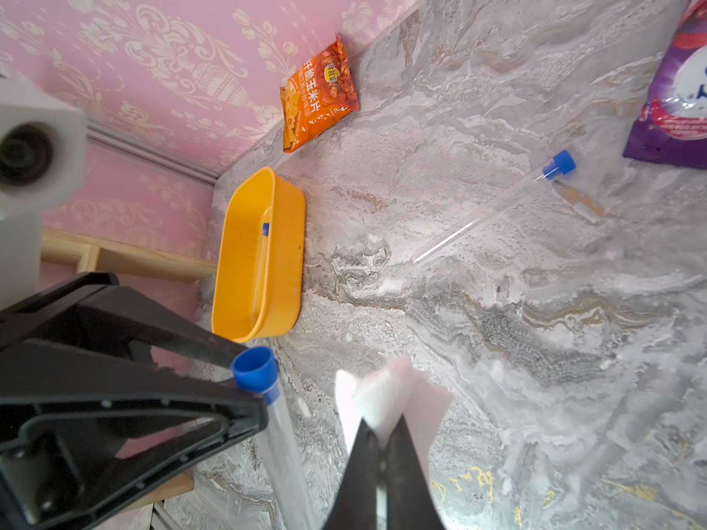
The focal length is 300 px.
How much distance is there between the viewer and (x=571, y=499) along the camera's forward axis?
187mm

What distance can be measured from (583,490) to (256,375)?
8.69 inches

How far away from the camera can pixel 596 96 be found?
0.708 feet

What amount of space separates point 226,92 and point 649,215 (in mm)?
665

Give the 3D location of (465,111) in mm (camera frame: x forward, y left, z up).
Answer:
(301, -118, 150)

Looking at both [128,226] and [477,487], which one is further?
[128,226]

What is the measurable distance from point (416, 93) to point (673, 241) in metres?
0.289

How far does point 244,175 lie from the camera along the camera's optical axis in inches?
27.49

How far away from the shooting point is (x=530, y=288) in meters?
0.227

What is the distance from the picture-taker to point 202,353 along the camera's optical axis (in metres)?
0.130

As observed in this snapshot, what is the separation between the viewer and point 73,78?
59.1cm

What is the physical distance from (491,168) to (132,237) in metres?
0.796

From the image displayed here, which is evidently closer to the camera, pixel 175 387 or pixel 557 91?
pixel 175 387

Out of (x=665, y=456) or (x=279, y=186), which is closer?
(x=665, y=456)

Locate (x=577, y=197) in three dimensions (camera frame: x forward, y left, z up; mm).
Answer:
(214, -172, 48)

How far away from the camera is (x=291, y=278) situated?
1.415ft

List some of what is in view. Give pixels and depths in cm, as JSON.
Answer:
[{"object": "white folded wipe", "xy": [390, 394], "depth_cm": 8.3}, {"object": "yellow plastic tub", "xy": [286, 256], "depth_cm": 42.9}]

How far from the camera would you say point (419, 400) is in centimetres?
9.2
